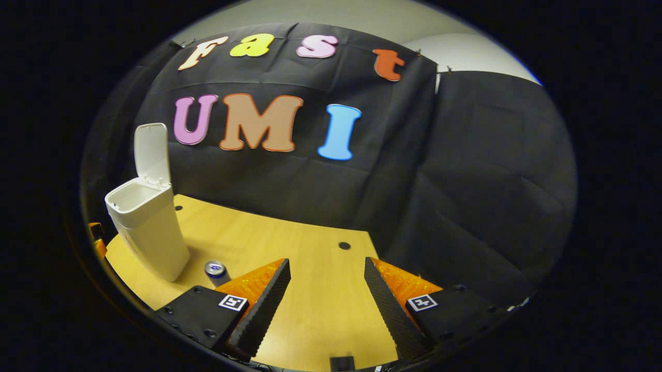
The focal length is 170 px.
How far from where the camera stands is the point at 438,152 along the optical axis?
734 millimetres

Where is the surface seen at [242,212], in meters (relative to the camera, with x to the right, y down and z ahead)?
(-0.413, 0.057, 0.791)

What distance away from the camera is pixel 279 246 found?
613 mm

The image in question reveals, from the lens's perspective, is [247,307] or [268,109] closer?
[247,307]

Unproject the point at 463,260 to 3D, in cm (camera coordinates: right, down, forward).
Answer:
(62.2, 29.5, 52.3)

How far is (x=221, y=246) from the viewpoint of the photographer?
524 mm

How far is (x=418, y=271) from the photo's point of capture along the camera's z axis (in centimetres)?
76.8

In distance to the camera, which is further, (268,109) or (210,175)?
(210,175)

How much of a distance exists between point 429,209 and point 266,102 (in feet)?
3.300

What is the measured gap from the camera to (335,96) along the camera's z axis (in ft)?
2.104

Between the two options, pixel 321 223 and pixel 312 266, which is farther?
pixel 321 223

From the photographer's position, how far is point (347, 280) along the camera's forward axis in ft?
1.655

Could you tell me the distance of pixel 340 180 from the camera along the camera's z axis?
2.650ft

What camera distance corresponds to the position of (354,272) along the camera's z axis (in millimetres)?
546

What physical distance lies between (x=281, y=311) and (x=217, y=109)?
0.975m

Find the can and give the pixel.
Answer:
(215, 271)

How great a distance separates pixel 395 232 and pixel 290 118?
926 mm

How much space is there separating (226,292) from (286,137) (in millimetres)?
743

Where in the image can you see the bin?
[147,232]
